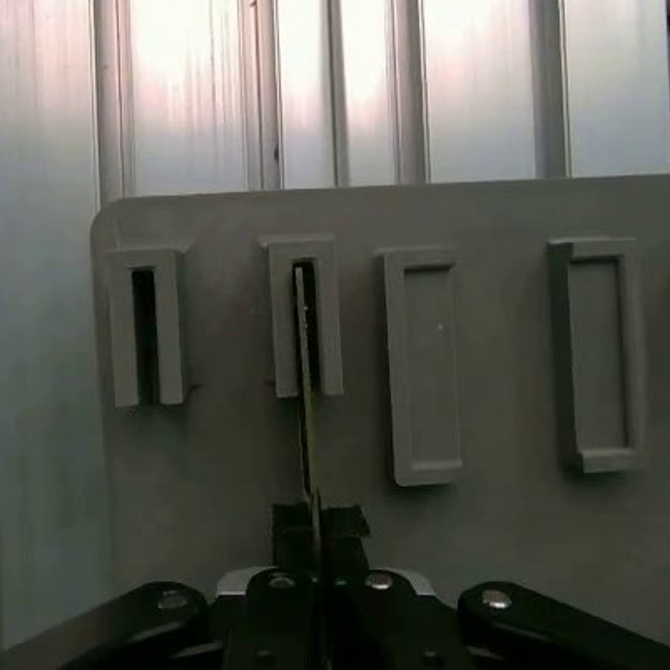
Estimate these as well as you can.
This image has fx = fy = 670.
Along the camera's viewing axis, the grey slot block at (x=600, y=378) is 0.166 meters out.
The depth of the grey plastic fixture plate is 0.174 meters.
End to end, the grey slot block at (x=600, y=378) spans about 0.058 meters.
